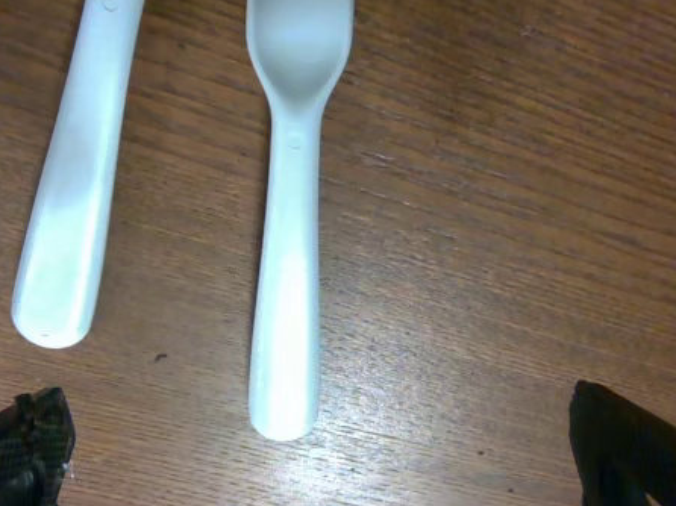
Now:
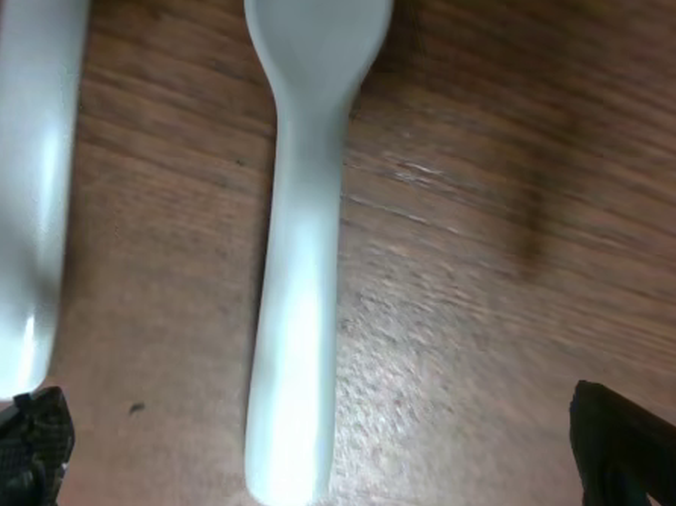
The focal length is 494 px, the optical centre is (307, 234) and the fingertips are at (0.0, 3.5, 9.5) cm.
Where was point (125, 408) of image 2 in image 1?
[151, 357]
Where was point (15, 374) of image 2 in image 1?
[65, 328]
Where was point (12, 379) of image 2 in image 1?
[63, 331]
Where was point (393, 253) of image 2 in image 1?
[361, 223]
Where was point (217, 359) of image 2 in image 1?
[225, 313]
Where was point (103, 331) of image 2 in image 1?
[135, 291]
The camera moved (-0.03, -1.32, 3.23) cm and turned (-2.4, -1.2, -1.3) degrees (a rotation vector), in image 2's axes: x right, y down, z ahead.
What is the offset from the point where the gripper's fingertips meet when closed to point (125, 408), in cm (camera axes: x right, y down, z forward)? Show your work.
Match in image 1: (151, 357)
Lens distortion: small
With the camera's turn undone = (151, 357) rotated by (2.4, 1.2, 1.3) degrees = (161, 331)
Shift in y = 331 - 408 = -77 px
Pixels from centre = 331 - 234 = 97 px
Depth = (focal length * move down - pixels from centre * move ahead) / shift = (494 * (-1.32) - 97 * 3.23) / (-77) = (-652.08 - 313.31) / (-77) = -965.39 / (-77) = 12.5 cm
Right of the camera = (x - centre x) * depth / focal length = (125 - 307) * 12.5 / 494 = -4.6 cm
Down from the camera = (y - centre y) * depth / focal length = (408 - 234) * 12.5 / 494 = 4.4 cm
Offset = (right, down, depth) - fingertips = (-4.6, 4.4, 12.5) - (0.0, 3.5, 9.5) = (-4.6, 0.9, 3.0) cm
Between the fingers? no
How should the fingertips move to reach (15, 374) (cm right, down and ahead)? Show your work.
Match in image 1: (65, 328)
Lens distortion: small
With the camera's turn undone = (65, 328) rotated by (2.4, 1.2, 1.3) degrees = (77, 301)
Shift in y = 301 - 374 = -73 px
Pixels from centre = 301 - 234 = 67 px
Depth = (focal length * move down - pixels from centre * move ahead) / shift = (494 * (-1.32) - 67 * 3.23) / (-73) = (-652.08 - 216.41) / (-73) = -868.49 / (-73) = 11.9 cm
Right of the camera = (x - centre x) * depth / focal length = (15 - 307) * 11.9 / 494 = -7.0 cm
Down from the camera = (y - centre y) * depth / focal length = (374 - 234) * 11.9 / 494 = 3.4 cm
Offset = (right, down, depth) - fingertips = (-7.0, 3.4, 11.9) - (0.0, 3.5, 9.5) = (-7.0, -0.1, 2.4) cm
Between the fingers? no
